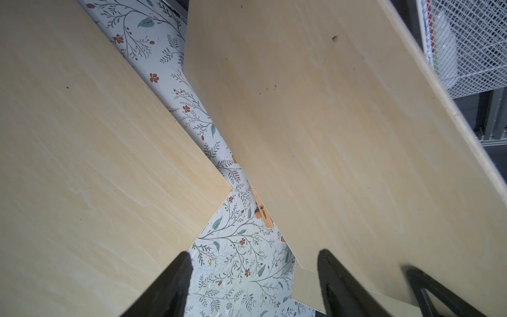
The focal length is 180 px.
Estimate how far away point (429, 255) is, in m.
0.153
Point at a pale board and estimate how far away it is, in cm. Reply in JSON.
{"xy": [377, 182], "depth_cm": 15.2}
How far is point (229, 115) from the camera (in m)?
0.274
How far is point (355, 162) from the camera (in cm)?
15.8
